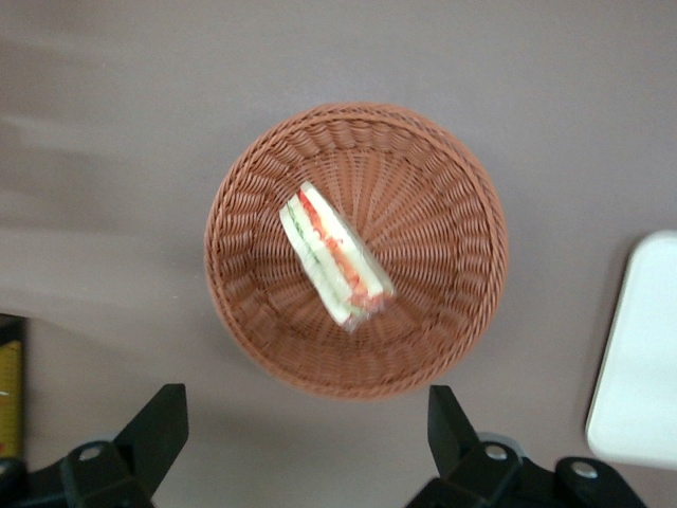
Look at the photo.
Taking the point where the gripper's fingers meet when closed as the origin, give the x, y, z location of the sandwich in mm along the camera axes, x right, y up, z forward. (6, 47, 184)
